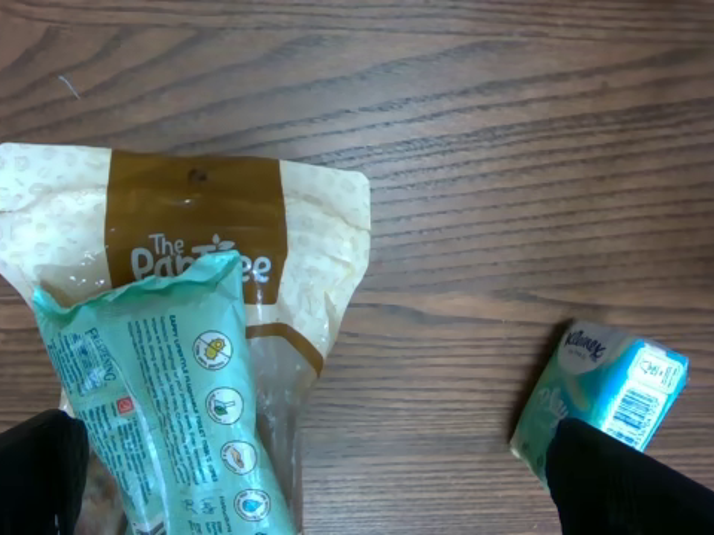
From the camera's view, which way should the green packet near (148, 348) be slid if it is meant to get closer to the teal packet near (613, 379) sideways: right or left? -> Right.
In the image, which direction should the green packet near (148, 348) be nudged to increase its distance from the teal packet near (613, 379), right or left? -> Left.
